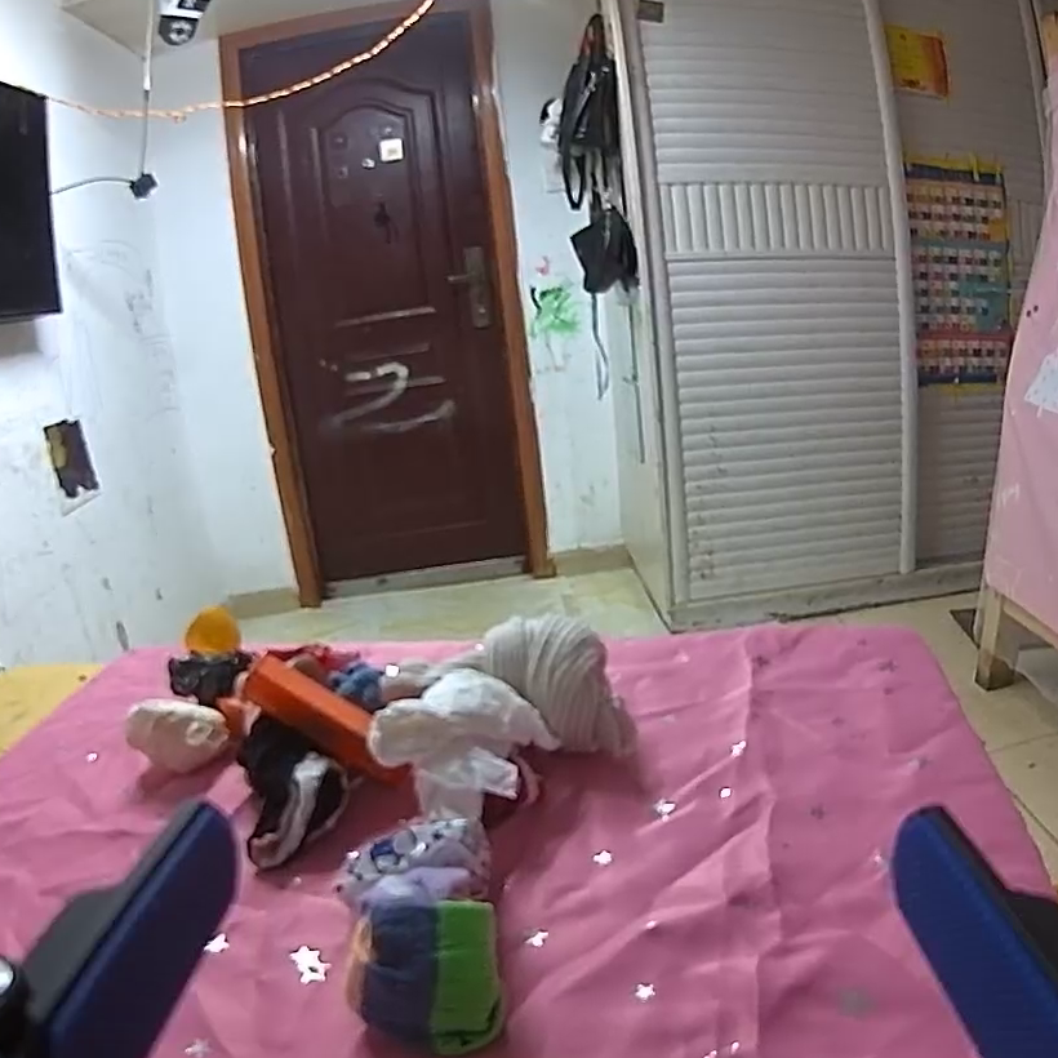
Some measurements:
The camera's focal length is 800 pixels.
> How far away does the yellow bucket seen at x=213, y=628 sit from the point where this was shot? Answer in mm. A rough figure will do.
523
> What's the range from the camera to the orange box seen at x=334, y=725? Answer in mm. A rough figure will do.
359
